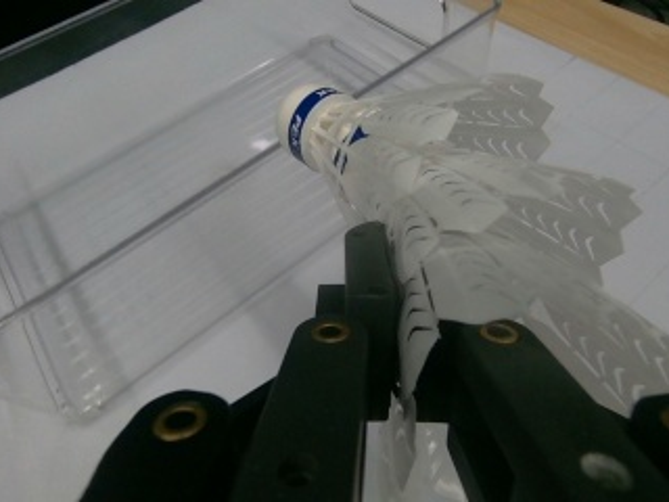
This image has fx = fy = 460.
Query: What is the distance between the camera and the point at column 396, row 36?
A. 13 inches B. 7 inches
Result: A
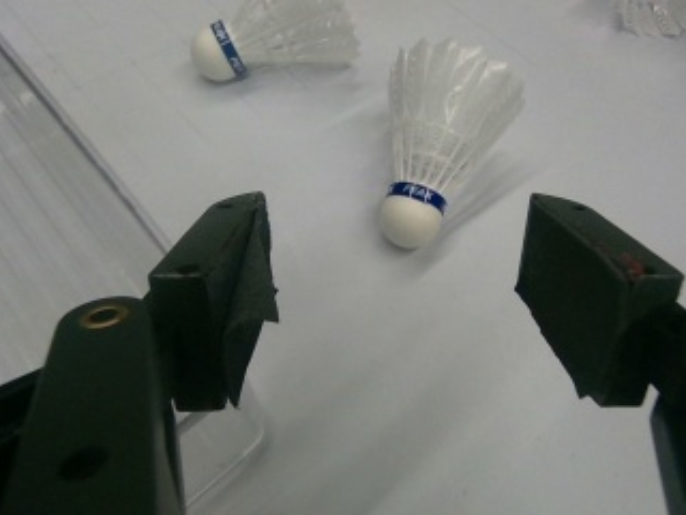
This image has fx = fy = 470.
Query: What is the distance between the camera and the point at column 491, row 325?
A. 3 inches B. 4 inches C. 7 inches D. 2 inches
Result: C
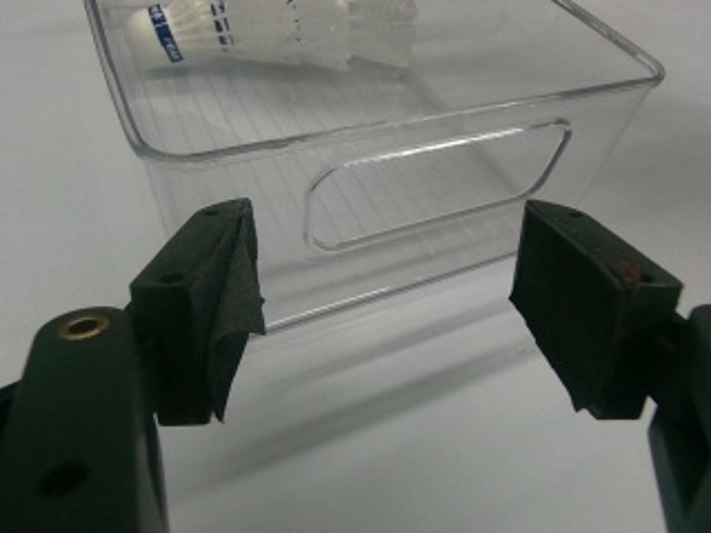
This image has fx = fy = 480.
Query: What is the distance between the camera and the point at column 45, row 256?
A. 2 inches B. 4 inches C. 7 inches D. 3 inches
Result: C
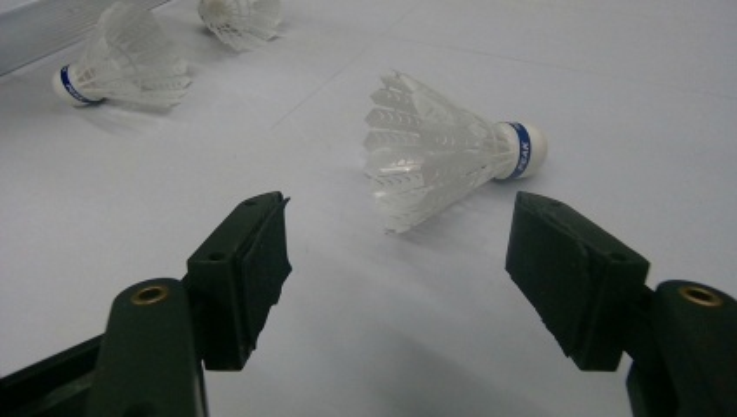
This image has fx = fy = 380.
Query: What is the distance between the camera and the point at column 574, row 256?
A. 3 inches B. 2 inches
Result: A
